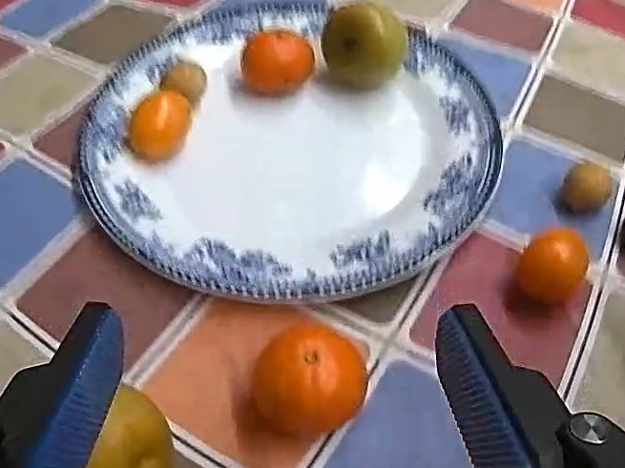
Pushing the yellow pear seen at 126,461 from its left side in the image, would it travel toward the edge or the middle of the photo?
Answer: the middle
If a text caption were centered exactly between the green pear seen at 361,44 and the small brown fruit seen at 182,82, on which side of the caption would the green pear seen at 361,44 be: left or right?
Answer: right
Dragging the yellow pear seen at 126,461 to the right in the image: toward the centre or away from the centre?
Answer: toward the centre
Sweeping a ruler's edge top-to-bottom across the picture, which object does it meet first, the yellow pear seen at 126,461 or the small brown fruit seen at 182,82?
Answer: the small brown fruit
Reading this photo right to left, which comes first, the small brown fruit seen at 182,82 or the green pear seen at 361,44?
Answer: the green pear
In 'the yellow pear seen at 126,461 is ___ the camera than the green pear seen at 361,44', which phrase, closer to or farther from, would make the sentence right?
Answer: closer to
